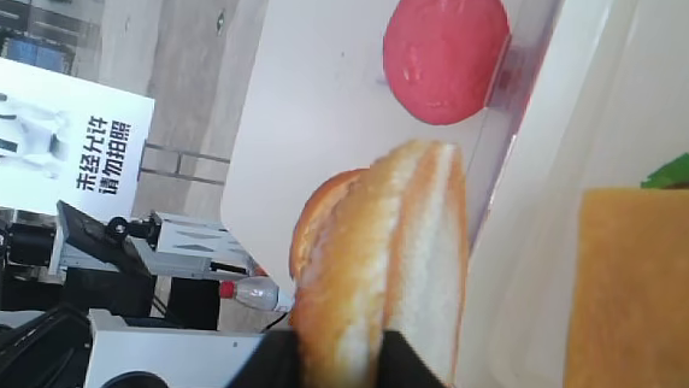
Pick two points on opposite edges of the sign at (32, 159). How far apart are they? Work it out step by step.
True span ≈ 63.2 cm
Edge pixels: (22, 209), (50, 72)
Span in pixels = √((50 − 22)² + (209 − 72)²) = 140 px
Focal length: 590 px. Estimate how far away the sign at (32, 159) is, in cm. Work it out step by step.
Depth = focal length × true span / span in pixels = 590 × 63.2 / 140 = 266.3 cm
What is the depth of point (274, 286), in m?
1.133
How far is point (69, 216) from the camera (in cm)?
118.2
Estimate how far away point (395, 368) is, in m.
0.100
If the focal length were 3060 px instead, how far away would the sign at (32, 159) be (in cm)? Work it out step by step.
Depth = focal length × true span / span in pixels = 3060 × 63.2 / 140 = 1381.4 cm
